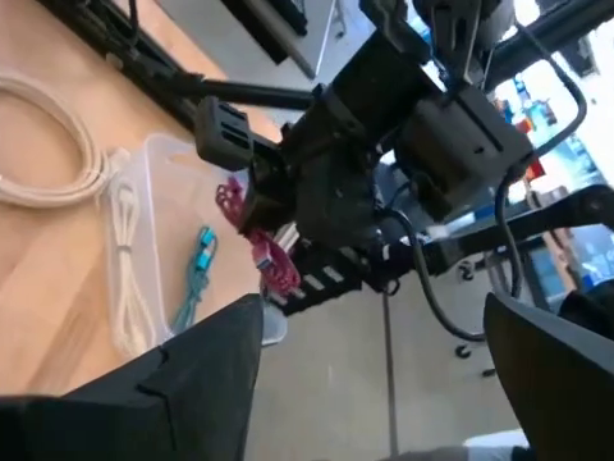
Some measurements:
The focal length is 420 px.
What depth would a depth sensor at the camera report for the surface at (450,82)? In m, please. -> 0.255 m
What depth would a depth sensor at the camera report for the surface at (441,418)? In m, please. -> 2.607 m
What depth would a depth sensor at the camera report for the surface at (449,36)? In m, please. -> 0.236 m
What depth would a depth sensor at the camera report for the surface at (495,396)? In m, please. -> 3.436 m
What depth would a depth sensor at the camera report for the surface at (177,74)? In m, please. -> 0.500 m
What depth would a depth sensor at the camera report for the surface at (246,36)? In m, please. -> 0.790 m
